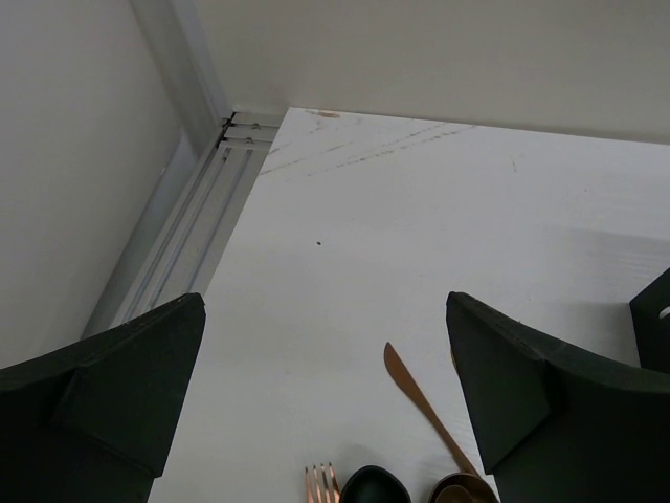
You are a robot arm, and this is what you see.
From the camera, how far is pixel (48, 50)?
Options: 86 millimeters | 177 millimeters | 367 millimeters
367 millimeters
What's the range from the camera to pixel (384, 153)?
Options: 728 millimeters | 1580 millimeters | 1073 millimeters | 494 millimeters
494 millimeters
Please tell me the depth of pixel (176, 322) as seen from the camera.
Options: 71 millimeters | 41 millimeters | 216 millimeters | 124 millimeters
124 millimeters
